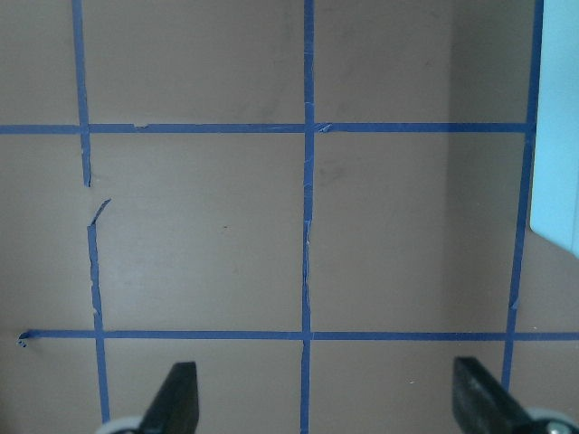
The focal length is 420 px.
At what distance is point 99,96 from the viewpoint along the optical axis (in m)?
0.451

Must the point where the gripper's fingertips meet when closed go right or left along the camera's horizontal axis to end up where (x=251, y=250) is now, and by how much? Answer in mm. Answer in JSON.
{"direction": "left", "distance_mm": 57}

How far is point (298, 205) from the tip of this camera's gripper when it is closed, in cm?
31.8

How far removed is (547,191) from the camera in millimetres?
424

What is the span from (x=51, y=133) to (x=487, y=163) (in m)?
0.477

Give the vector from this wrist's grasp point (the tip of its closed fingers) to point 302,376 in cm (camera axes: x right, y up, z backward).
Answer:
(0.2, -13.5, -34.8)

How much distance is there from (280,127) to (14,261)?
0.345m

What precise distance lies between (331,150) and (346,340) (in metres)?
0.224

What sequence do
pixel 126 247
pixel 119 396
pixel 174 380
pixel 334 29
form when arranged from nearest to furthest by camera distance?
pixel 174 380
pixel 334 29
pixel 126 247
pixel 119 396

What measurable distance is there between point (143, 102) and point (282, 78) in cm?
15.2

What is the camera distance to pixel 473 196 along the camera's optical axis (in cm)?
46.6

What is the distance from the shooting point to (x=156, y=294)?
49.2 cm

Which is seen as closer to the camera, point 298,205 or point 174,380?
point 174,380

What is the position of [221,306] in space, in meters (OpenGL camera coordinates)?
(-0.082, -0.106, -0.494)

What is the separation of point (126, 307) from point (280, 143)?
0.264m

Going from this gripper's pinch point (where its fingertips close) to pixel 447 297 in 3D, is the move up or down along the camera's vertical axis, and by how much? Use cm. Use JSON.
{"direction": "down", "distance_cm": 3.6}

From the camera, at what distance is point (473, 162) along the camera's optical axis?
1.506ft

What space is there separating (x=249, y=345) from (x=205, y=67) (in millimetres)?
320

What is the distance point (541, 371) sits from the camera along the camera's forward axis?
50.3 cm

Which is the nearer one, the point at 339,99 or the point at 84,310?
the point at 339,99

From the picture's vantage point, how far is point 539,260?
1.569 ft

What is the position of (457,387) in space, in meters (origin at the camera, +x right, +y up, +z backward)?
(0.056, -0.057, -0.141)

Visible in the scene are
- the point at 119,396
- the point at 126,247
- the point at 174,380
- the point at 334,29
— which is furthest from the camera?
the point at 119,396

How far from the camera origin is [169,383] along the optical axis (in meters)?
0.128

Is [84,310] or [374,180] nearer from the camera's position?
[374,180]

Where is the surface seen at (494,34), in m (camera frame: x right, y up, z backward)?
(0.211, 0.189, -0.435)

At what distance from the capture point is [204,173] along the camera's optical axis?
1.525 feet
